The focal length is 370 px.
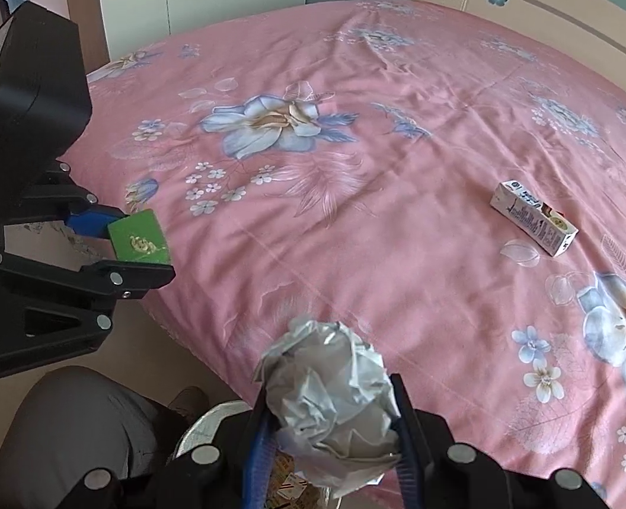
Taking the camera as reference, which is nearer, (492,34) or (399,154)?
(399,154)

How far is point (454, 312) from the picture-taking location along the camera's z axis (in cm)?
33.7

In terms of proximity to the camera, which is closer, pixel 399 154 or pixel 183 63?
pixel 399 154

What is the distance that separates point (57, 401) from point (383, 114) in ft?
2.137

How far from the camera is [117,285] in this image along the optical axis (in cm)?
15.6

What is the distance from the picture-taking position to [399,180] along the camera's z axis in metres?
0.475

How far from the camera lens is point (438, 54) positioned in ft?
3.099

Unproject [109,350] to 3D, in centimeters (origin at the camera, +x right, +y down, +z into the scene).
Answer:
(-56.2, 24.5, 86.3)

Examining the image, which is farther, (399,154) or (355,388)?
(399,154)

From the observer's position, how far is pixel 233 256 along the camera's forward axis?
380 millimetres

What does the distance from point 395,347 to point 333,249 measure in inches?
4.79

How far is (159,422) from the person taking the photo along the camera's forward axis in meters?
0.537

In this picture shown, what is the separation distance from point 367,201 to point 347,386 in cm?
37.6

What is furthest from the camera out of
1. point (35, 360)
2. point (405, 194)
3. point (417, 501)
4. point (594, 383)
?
point (405, 194)

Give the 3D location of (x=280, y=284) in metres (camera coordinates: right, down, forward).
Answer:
(-0.033, 0.029, 0.358)

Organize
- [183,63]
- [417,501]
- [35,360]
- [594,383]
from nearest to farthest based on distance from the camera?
[417,501] → [35,360] → [594,383] → [183,63]

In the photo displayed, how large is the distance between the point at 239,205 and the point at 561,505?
0.409 metres

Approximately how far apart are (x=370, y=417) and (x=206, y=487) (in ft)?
0.143

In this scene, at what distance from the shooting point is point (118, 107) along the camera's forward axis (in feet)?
1.980

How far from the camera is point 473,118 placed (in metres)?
0.644

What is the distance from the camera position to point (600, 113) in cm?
90.7

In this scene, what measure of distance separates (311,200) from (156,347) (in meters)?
0.679

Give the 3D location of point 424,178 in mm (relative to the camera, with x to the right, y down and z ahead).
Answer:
(154, -108, 485)
